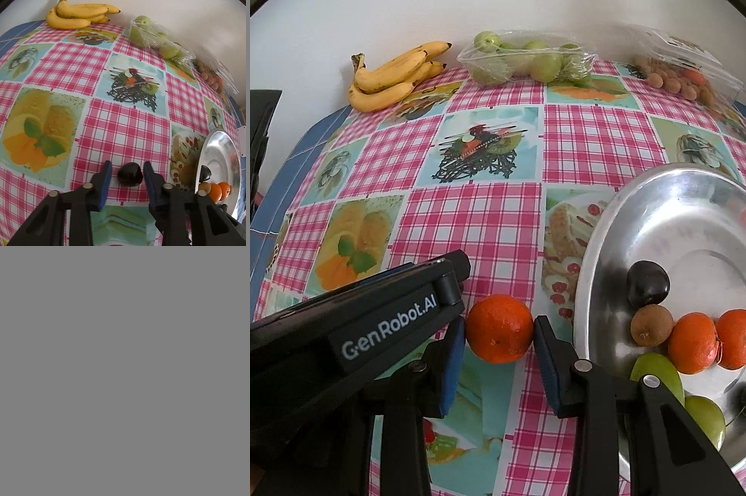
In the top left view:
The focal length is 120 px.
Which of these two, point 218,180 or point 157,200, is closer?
point 157,200

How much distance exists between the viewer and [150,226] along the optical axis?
103 mm

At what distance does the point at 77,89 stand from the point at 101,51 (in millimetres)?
108

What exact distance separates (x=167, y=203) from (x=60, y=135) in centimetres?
12.5

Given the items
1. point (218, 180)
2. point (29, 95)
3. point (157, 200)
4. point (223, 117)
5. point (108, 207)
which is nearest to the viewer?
point (157, 200)

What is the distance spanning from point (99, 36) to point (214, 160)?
393 mm

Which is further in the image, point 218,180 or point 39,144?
point 218,180

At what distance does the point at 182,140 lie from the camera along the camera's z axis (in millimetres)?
171

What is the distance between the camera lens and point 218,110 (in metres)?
0.26

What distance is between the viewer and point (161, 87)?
0.20 metres

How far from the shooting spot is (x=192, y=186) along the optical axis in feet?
0.45

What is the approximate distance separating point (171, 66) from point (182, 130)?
17.1 centimetres

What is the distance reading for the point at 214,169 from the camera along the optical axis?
0.17 meters

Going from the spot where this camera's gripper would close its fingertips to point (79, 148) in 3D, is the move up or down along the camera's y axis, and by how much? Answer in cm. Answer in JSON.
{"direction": "up", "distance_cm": 1.9}

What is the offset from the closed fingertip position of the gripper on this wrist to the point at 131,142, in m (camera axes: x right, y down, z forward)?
(0.006, -0.022, 0.017)

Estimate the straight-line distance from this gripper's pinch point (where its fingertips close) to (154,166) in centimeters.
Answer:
4.1

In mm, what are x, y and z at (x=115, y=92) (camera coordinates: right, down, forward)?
(-11, -45, 167)

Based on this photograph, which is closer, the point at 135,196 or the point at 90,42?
the point at 135,196

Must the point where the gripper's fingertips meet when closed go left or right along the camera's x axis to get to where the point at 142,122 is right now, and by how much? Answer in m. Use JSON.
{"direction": "right", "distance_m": 0.023}

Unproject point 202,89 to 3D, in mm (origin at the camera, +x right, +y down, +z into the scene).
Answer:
(221, -100, 262)

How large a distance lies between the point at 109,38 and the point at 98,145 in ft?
0.83

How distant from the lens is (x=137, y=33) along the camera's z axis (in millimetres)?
203

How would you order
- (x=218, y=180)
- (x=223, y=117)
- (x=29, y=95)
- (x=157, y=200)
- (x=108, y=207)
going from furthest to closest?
(x=223, y=117), (x=218, y=180), (x=29, y=95), (x=108, y=207), (x=157, y=200)

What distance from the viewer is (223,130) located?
0.18 metres

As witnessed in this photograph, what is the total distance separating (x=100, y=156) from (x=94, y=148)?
11 mm

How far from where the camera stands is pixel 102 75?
0.565 feet

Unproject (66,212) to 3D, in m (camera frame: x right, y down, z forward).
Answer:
(-0.063, 0.096, 0.087)
